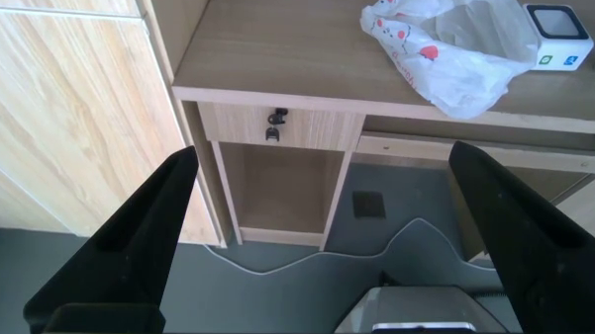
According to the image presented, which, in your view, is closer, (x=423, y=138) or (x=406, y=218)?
(x=423, y=138)

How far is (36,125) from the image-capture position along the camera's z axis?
57.2 cm

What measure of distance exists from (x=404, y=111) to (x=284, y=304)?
0.693 metres

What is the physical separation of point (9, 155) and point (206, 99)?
1.544ft

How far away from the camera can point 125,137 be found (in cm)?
59.3

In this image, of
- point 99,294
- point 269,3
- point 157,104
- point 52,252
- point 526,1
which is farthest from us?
point 52,252

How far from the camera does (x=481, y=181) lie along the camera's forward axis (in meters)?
0.113

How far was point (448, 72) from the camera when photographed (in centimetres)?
46.8

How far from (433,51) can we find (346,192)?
769 mm

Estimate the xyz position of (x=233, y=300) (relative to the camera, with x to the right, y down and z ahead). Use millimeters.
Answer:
(-193, 399, 954)

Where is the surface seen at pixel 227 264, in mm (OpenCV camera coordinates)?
(-224, 309, 1018)

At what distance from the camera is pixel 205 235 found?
3.005 ft

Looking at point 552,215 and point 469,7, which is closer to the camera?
point 552,215

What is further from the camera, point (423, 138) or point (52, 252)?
point (52, 252)

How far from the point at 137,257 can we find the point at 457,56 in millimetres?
493

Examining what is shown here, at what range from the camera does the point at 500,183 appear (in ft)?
0.344

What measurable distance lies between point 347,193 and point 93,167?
2.630ft

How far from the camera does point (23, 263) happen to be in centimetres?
98.4

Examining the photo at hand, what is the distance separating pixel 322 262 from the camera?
103.8 cm

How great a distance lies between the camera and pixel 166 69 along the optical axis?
49.0 cm

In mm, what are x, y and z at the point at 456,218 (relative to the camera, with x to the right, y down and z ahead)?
(558, 184, 1151)

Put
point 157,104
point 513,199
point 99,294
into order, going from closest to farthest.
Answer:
point 99,294 → point 513,199 → point 157,104

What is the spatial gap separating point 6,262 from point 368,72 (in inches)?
47.28
